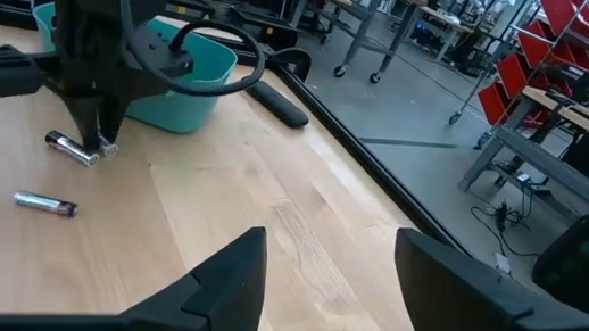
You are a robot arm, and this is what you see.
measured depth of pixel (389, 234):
0.43 m
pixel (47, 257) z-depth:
0.25 m
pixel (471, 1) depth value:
4.79 m
